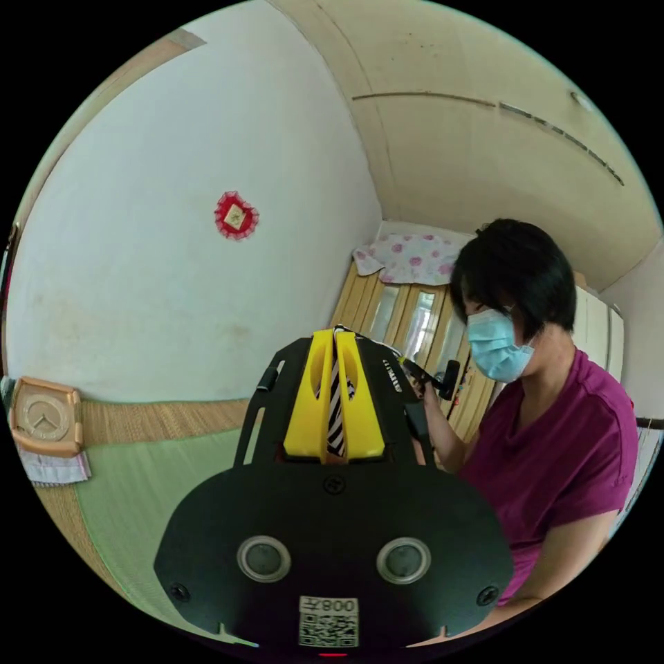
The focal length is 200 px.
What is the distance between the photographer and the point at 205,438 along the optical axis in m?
0.926

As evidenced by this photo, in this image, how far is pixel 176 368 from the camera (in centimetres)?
101.1

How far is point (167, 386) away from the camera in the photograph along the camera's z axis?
3.145 ft

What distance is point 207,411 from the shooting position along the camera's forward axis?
120.3 centimetres

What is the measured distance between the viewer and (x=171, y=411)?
0.931 meters

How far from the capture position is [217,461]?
809 mm
